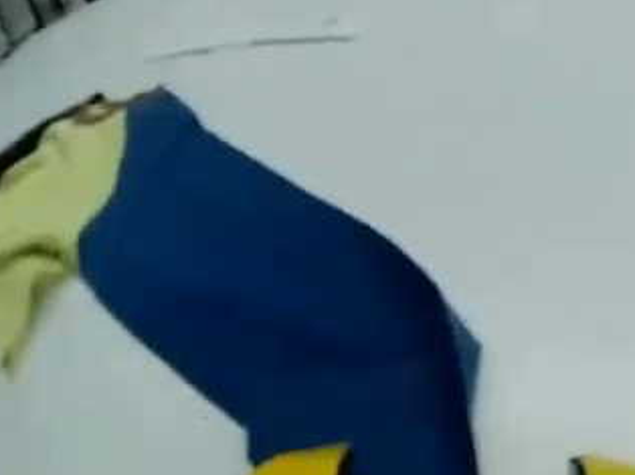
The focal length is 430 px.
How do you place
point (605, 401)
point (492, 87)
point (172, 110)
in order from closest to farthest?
point (605, 401), point (492, 87), point (172, 110)

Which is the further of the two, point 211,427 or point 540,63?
point 540,63

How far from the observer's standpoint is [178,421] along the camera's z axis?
18.0cm

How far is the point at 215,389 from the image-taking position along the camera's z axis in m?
0.18

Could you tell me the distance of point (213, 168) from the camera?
28.1cm

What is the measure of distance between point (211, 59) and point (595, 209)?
0.40 meters

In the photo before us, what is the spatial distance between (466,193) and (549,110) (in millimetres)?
100

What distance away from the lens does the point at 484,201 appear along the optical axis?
20.9 cm

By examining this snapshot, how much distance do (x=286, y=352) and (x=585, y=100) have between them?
25.4 cm

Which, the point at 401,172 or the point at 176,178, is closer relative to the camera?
the point at 401,172

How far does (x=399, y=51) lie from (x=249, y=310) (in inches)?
9.93

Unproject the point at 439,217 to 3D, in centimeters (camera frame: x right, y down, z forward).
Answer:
(6.2, -1.0, 21.0)

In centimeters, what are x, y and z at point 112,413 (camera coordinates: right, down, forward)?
(-11.5, 8.6, 19.3)

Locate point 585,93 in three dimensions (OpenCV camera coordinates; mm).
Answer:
(183, -108, 248)

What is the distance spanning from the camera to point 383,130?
0.27 m

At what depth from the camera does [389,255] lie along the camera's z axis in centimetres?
19.5

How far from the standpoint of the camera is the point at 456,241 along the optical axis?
198mm

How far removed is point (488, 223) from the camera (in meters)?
0.20

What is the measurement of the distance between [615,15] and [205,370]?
0.49 meters

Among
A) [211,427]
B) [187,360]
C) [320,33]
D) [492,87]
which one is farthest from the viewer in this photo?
[320,33]

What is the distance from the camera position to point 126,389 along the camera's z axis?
0.652ft

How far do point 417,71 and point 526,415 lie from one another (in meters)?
0.26

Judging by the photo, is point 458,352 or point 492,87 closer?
point 458,352
